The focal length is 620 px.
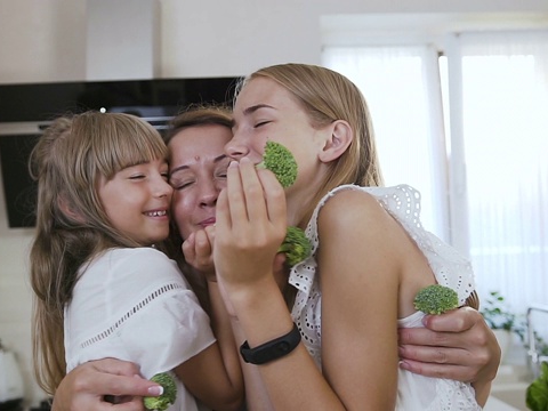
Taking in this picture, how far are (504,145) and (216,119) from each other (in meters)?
2.38

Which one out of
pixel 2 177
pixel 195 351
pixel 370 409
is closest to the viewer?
pixel 370 409

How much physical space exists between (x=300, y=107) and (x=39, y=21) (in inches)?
94.4

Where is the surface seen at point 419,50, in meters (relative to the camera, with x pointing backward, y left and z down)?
(-3.47, -0.80, -0.85)

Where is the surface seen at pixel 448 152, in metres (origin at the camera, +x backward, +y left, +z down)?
(-3.40, -0.94, -0.29)

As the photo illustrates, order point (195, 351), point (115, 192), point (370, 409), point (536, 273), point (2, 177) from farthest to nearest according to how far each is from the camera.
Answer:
point (536, 273) → point (2, 177) → point (115, 192) → point (195, 351) → point (370, 409)

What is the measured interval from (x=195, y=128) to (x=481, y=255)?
2383 millimetres

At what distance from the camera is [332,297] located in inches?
33.6

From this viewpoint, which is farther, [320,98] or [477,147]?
[477,147]

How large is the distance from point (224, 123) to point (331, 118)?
342 millimetres

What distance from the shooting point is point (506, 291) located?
3274 millimetres

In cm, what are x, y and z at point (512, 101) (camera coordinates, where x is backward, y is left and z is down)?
(-332, -125, -55)

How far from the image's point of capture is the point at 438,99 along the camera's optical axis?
135 inches

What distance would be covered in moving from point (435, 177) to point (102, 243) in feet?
8.33

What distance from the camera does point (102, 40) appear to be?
8.66ft

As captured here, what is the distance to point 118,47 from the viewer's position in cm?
265

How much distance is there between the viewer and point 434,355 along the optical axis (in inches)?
35.0

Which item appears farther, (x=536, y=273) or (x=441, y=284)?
(x=536, y=273)

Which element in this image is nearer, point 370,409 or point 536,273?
point 370,409

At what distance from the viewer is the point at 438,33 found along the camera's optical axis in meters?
3.43

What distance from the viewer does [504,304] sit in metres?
3.25

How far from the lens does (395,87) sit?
134 inches

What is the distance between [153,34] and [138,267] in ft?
6.32
